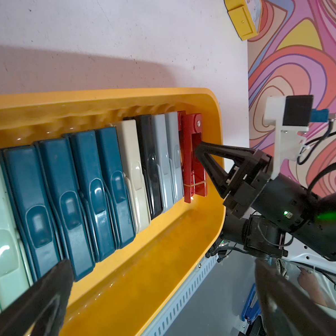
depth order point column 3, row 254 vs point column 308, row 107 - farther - Point column 308, row 107.
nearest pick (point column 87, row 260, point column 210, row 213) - Point column 87, row 260.
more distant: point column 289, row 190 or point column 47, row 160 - Point column 289, row 190.
